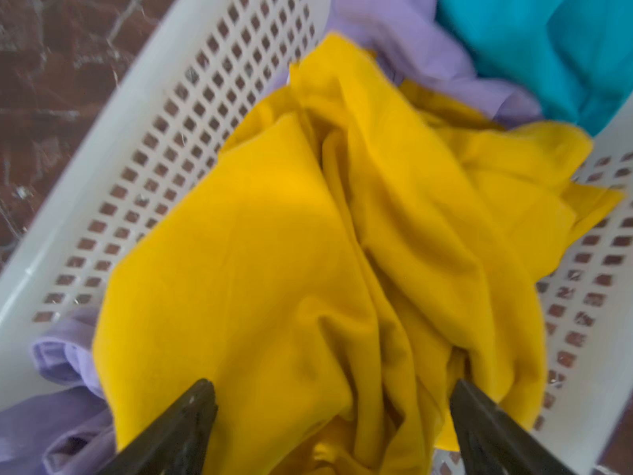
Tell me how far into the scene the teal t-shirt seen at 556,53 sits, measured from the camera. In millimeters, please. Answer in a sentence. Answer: The teal t-shirt seen at 556,53 lies at roughly 131 mm from the camera.
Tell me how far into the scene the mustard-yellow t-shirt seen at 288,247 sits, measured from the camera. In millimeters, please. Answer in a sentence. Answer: The mustard-yellow t-shirt seen at 288,247 lies at roughly 113 mm from the camera.
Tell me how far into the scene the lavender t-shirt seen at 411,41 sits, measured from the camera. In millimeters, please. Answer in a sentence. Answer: The lavender t-shirt seen at 411,41 lies at roughly 148 mm from the camera.
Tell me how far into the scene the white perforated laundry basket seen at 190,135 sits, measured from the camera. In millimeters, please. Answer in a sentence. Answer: The white perforated laundry basket seen at 190,135 lies at roughly 170 mm from the camera.
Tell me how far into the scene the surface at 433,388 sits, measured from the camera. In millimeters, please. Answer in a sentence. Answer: The surface at 433,388 lies at roughly 99 mm from the camera.
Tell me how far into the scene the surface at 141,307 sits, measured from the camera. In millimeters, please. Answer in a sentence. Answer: The surface at 141,307 lies at roughly 103 mm from the camera.
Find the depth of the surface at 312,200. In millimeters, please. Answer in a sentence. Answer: The camera sees the surface at 312,200 at a depth of 113 mm.
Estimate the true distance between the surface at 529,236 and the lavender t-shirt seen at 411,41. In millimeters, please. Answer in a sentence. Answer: The distance from the surface at 529,236 to the lavender t-shirt seen at 411,41 is 116 mm.
